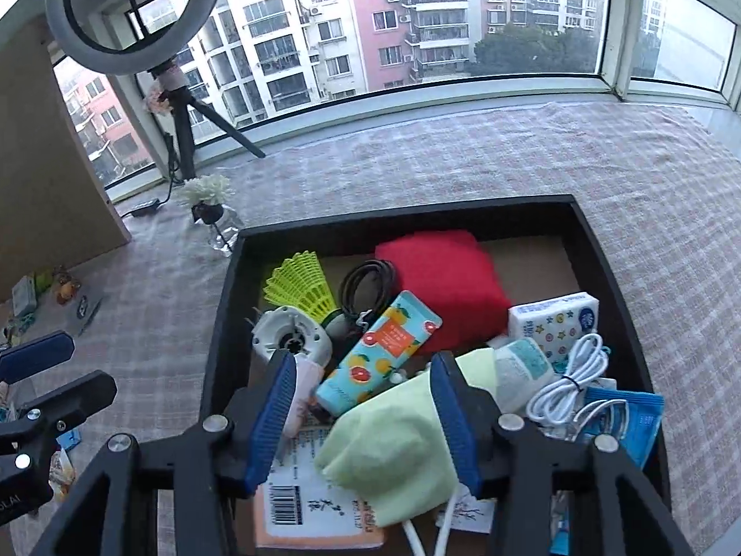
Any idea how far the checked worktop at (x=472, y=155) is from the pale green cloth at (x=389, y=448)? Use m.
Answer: It's about 0.379 metres.
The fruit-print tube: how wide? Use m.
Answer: The fruit-print tube: about 0.032 metres.
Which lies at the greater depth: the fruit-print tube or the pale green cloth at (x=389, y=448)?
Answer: The fruit-print tube is deeper.
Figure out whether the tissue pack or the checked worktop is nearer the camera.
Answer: The tissue pack is closer to the camera.
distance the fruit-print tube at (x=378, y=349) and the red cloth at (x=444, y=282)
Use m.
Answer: Roughly 0.077 metres in a straight line.
